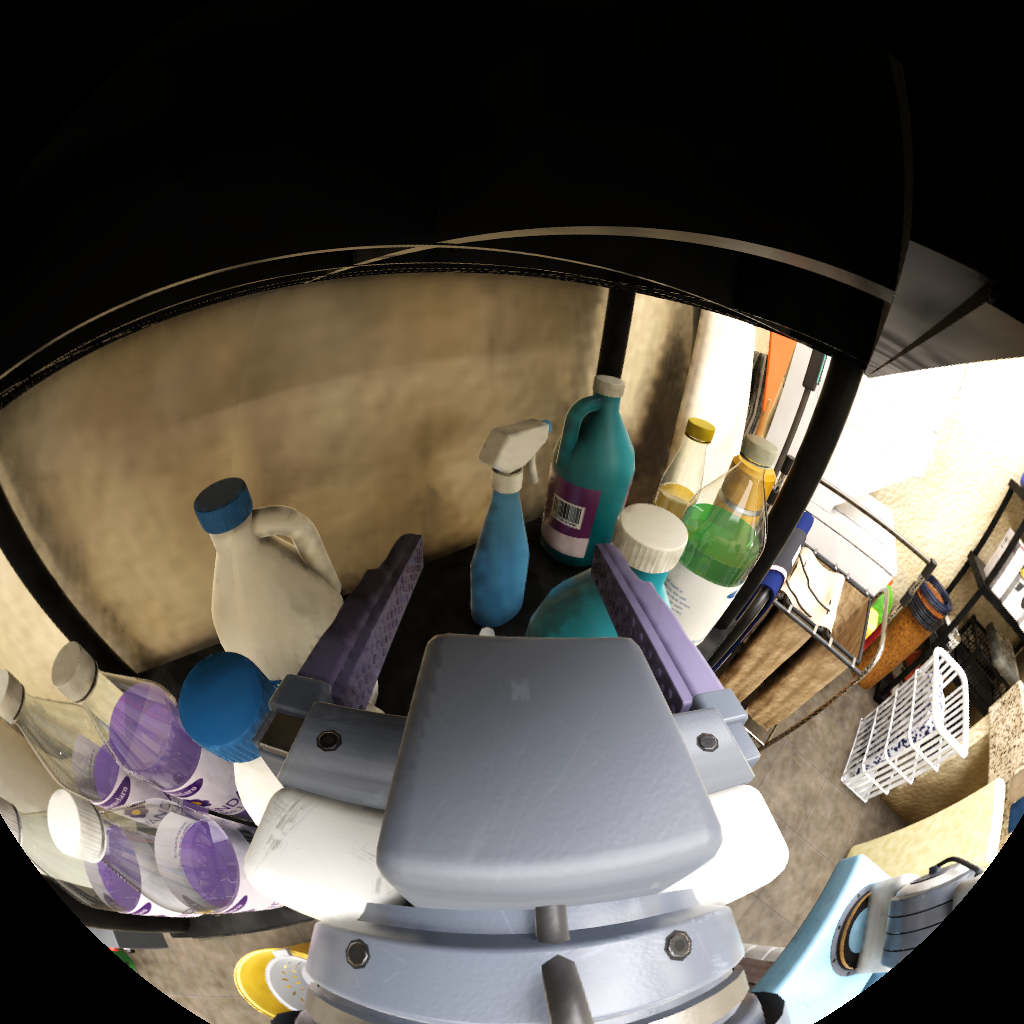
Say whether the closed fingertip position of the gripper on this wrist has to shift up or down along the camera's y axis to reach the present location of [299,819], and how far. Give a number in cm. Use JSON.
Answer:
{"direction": "down", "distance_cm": 2.3}

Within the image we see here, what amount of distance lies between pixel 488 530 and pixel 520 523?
0.125 feet

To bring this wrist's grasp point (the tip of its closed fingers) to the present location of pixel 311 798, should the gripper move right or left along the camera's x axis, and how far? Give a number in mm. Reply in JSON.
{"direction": "left", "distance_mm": 28}

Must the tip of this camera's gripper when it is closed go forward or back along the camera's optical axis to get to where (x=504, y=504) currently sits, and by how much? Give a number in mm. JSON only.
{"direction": "forward", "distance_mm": 200}

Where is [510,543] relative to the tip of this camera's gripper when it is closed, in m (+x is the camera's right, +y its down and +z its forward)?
(0.000, 0.014, 0.224)

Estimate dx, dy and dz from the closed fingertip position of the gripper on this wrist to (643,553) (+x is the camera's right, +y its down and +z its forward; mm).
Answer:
(71, 2, 13)

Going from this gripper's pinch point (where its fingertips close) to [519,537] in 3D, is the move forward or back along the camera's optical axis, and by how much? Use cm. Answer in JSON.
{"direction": "forward", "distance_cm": 23.3}

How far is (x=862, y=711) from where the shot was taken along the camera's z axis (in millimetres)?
1057

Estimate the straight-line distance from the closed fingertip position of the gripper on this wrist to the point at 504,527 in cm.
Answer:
21.2

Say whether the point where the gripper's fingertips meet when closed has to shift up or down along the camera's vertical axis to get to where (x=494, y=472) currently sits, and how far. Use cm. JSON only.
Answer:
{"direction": "up", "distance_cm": 5.9}

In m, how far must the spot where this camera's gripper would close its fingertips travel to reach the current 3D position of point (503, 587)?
0.259

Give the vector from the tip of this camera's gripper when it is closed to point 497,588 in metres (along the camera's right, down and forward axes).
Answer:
(-0.015, 0.069, 0.247)

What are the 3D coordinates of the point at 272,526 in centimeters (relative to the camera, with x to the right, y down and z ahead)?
(-16.8, 1.0, 21.2)

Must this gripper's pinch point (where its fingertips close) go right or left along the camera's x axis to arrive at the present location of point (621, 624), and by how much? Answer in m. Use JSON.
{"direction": "right", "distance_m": 0.041}

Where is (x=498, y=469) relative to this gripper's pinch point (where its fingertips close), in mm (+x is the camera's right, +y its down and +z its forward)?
(-11, -60, 162)

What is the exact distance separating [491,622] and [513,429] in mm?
256

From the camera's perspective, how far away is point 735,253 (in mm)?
111

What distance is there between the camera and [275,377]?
29.9 centimetres

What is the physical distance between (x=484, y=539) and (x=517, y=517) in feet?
0.141

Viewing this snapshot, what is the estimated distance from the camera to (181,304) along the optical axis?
0.350 feet
